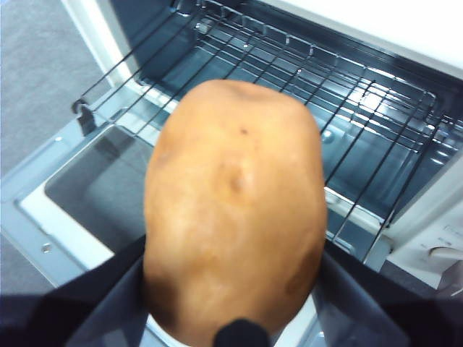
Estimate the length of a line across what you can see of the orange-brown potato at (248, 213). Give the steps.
Physical span ~ 5.3 cm
Opposite edges: (144, 212), (326, 214)
Apparent span = sqrt((326 - 144)**2 + (214 - 212)**2) = 182 px
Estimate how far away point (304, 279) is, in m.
0.10
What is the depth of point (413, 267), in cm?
21.9
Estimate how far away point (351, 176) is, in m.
0.29
